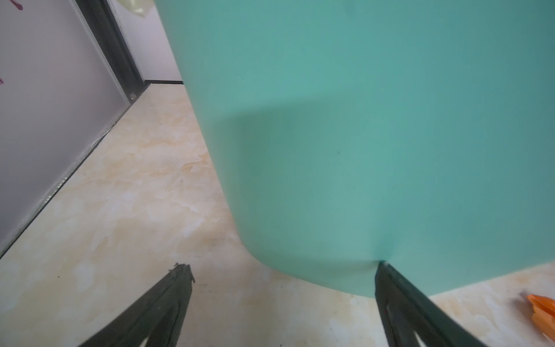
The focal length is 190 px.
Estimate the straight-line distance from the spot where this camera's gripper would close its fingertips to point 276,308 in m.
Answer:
0.084

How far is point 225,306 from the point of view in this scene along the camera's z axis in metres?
0.155

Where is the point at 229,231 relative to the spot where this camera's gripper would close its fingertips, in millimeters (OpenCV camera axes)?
(-51, 11, 101)

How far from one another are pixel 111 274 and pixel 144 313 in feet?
0.474

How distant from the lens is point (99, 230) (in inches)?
7.43

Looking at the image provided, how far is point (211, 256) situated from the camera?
0.588ft

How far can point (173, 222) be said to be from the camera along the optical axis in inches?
7.81

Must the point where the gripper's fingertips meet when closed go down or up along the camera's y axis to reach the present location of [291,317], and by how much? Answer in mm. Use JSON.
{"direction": "down", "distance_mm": 61}

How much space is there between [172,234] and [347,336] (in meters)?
0.173

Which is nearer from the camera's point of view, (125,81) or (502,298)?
(502,298)

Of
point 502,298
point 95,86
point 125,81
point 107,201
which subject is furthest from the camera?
point 125,81

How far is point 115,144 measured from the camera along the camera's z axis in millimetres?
267

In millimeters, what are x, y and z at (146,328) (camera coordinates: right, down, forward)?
(-46, 52, 67)

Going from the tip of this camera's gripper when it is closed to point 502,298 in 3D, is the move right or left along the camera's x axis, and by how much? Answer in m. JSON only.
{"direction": "right", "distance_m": 0.196}

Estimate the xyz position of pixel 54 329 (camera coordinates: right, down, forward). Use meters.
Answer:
(-0.163, 0.111, 0.140)

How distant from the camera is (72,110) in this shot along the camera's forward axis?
0.295 m

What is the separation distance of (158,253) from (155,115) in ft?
0.734

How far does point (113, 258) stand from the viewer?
17.4 cm

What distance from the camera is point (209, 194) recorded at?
223 mm

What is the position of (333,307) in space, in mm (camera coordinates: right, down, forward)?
(43, 108, 158)

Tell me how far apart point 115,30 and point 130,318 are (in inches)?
17.92

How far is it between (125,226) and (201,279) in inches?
3.80

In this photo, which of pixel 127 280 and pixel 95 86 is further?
pixel 95 86

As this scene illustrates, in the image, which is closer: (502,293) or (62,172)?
(502,293)

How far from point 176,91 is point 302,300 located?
382 mm

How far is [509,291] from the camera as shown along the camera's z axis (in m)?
0.174

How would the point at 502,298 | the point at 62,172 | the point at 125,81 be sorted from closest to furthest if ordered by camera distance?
1. the point at 502,298
2. the point at 62,172
3. the point at 125,81
